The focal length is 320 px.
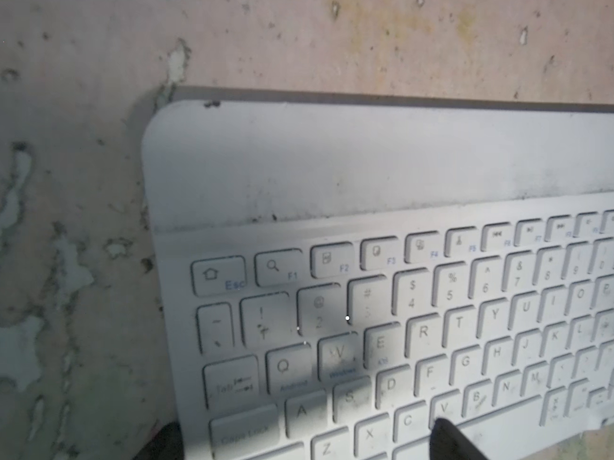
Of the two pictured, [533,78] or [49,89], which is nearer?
[49,89]

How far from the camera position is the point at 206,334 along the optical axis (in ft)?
0.279

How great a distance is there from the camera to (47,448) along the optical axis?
0.081 metres

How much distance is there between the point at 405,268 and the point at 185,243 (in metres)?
0.068

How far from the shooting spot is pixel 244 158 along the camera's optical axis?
82 mm

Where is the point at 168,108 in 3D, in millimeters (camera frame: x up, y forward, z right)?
(26, 74, -32)

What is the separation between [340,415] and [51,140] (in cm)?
10.7

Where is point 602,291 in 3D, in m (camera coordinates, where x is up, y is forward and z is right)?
(-0.026, 0.143, 0.135)

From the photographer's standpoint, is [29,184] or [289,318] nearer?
[29,184]

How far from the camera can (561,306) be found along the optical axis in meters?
0.136

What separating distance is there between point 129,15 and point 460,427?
16.7 cm

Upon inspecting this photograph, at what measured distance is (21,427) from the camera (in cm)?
7.9

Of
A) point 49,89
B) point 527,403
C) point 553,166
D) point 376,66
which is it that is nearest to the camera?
point 49,89

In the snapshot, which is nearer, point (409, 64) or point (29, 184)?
point (29, 184)

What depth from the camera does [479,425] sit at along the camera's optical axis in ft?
0.433

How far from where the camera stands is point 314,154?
88 millimetres

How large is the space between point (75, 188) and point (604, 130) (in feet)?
0.593

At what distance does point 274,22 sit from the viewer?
8.0 cm

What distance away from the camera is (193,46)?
7.5 centimetres

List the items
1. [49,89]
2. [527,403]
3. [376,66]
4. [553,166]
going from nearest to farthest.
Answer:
[49,89]
[376,66]
[553,166]
[527,403]

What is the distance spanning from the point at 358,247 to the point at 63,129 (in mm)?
78

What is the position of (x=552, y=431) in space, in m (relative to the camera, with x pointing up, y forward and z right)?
(-0.092, 0.151, 0.120)

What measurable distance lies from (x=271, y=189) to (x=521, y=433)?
0.513 feet
